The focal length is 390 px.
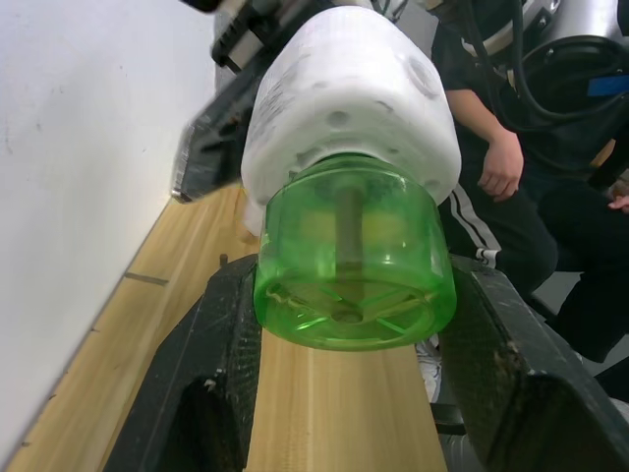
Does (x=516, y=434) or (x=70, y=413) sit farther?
(x=70, y=413)

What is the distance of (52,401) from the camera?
0.934 ft

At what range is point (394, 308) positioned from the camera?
0.256ft

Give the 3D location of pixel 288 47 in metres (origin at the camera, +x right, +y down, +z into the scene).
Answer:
(-0.006, -0.050, 0.105)

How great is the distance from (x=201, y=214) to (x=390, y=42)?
426mm

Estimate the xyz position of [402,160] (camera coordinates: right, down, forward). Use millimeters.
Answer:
(22, -17, 90)

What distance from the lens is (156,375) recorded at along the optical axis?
0.06m

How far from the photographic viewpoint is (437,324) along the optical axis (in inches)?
3.10

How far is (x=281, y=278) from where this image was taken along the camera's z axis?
0.07m

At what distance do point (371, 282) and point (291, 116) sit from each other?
1.58 inches

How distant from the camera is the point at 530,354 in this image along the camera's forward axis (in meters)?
0.06

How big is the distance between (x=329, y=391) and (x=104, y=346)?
0.19 meters

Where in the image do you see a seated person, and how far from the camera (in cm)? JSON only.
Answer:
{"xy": [491, 167], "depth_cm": 88.4}

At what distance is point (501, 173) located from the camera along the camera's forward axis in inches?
34.54

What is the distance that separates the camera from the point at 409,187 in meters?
0.08

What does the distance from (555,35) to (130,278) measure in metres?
0.40

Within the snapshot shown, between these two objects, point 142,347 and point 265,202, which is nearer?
point 265,202

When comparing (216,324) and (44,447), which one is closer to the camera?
(216,324)
